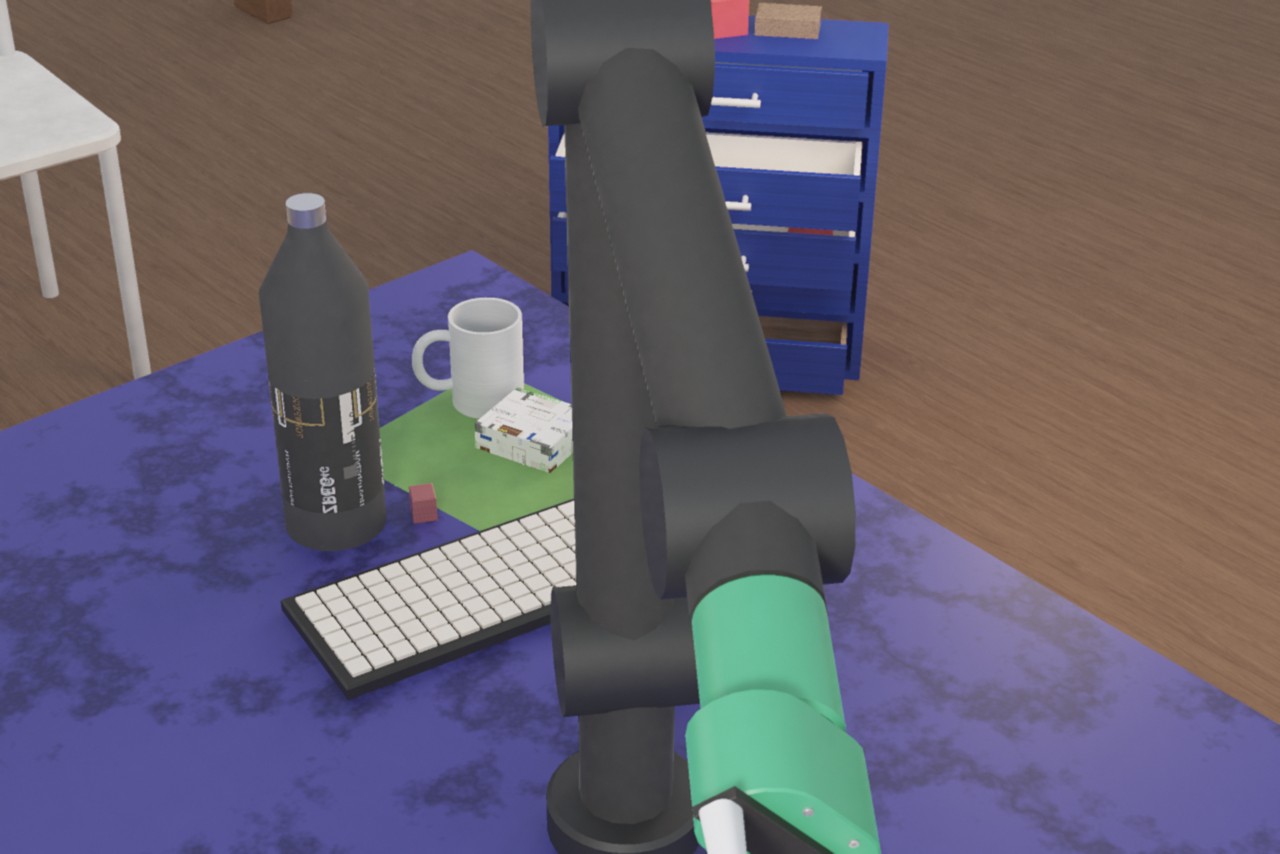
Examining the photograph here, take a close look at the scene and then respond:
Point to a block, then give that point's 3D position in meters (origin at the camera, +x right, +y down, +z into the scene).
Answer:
(423, 503), at (-0.189, 0.067, 1.660)

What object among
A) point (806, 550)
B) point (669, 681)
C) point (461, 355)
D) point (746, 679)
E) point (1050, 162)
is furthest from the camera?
point (1050, 162)

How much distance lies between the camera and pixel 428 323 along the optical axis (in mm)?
1963

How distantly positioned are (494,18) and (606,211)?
3.667 meters

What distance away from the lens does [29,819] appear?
1.367 m

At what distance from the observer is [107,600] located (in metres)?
1.578

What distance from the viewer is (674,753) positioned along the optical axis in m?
1.380

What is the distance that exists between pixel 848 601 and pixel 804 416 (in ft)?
2.127

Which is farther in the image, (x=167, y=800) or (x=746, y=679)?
(x=167, y=800)

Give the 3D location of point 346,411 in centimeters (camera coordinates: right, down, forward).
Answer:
(-24.1, -1.3, 156.7)

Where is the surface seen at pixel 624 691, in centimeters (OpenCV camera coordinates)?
(-1.0, 17.2, 124.1)

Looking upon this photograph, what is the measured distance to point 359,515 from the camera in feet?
5.341

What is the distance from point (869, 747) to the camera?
1438 mm

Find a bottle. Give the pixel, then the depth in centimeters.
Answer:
[322, 385], 154.6 centimeters

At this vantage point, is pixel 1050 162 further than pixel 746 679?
Yes

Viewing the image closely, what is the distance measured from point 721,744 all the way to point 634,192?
327mm

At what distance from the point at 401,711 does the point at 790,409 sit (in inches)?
68.44

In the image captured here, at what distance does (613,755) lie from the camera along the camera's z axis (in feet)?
4.221

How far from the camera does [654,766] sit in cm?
129.9
